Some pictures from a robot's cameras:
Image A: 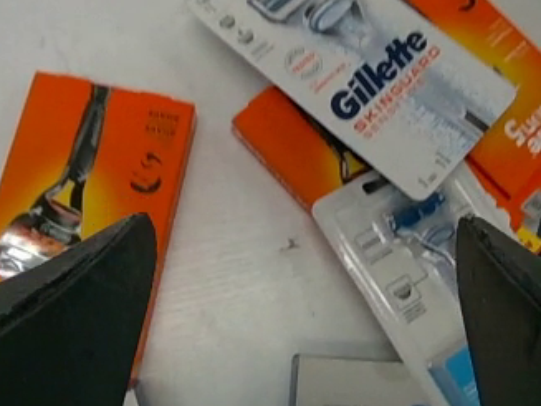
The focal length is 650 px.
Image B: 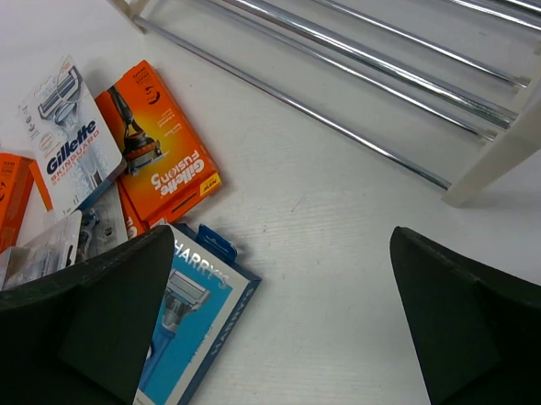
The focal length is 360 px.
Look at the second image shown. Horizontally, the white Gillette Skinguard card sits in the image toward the left.
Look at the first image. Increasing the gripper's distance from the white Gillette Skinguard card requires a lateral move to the left.
